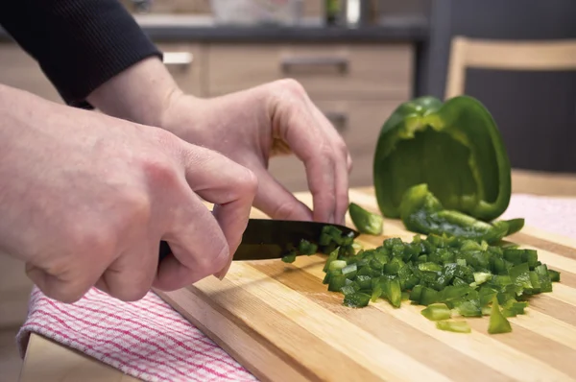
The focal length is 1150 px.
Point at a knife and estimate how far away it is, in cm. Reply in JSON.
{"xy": [273, 238], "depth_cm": 62.5}
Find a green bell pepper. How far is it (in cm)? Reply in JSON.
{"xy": [444, 157], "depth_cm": 76.8}
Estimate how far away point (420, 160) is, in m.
0.774
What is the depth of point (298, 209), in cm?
67.8
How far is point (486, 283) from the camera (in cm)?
57.8
